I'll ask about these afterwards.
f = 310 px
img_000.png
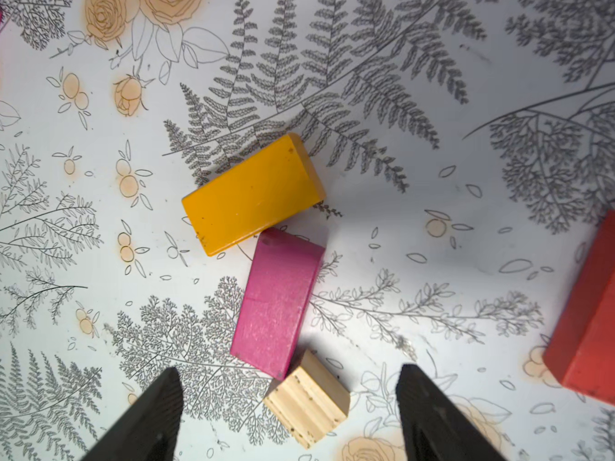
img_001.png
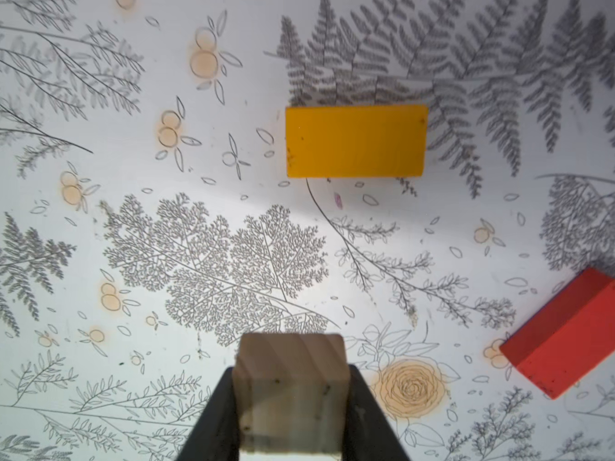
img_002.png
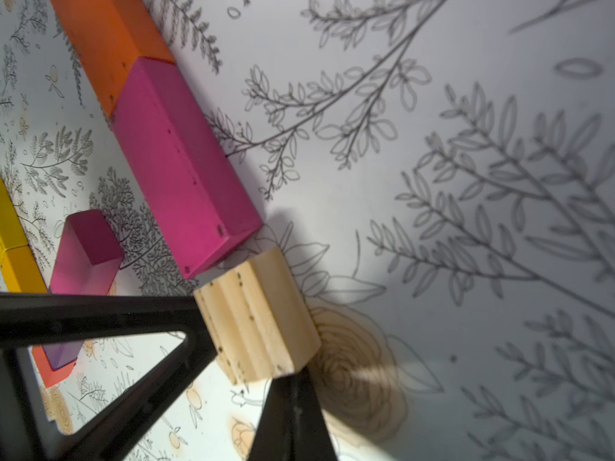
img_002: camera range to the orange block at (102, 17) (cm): 10
